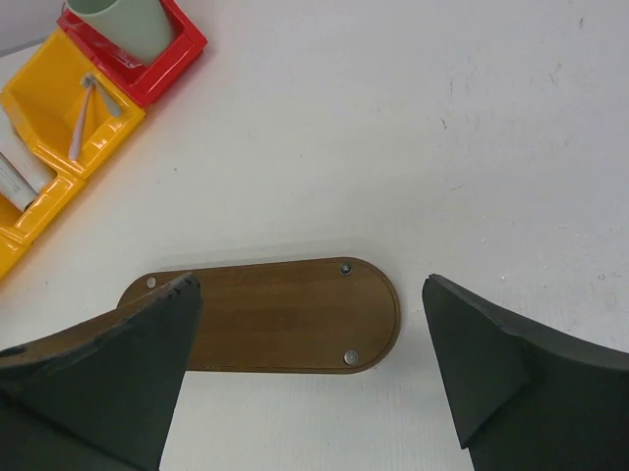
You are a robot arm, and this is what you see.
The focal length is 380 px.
Seen from the camera, the toothbrushes seen at (84, 112) lies further off than the spot at pixel (549, 96) by about 18.7 cm.
Seen from the camera, the tray seen at (276, 314) lies further off than the spot at pixel (173, 391) by about 22.8 cm.
Seen from the camera, the spot at pixel (273, 131) lies further off than the spot at pixel (389, 158) by about 5.9 cm.
The spot at pixel (333, 199) appears at a camera distance of 39.1 cm.
The vector from the toothbrushes seen at (84, 112) to the tray seen at (276, 314) has a length of 42.0 cm.
